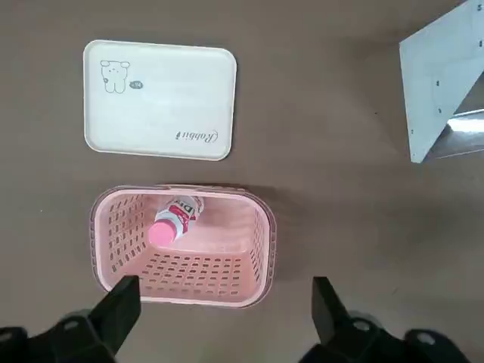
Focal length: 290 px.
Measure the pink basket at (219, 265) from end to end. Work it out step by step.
Physical size ≈ 29.9 cm
Edge pixels: (91, 237), (275, 250)
Size in pixels = √((275 − 91)² + (250 − 237)²) = 184 px
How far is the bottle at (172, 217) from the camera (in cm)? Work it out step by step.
Physical size ≈ 5.4 cm
Edge pixels: (164, 207), (185, 232)
Size in pixels = √((185 − 164)² + (232 − 207)²) = 33 px
Distance from the camera = focal length × physical size ÷ size in pixels = 290 × 5.4 ÷ 33 = 47.5 cm
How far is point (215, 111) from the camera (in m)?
0.599
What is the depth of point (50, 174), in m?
0.634
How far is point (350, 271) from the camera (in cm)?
65.2
